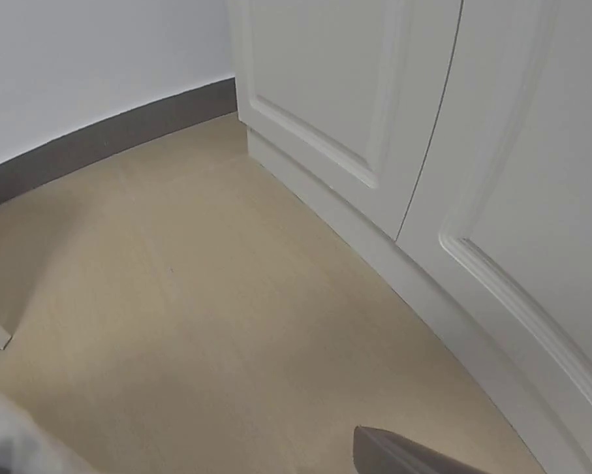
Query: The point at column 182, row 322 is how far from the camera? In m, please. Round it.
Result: About 0.43 metres
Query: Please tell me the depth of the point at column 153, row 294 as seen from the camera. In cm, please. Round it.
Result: About 45 centimetres
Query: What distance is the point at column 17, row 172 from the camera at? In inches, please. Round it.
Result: About 23 inches
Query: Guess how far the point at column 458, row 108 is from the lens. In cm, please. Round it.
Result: About 30 centimetres
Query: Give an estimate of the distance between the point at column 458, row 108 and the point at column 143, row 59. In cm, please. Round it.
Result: About 64 centimetres
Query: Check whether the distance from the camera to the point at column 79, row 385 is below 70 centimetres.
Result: Yes
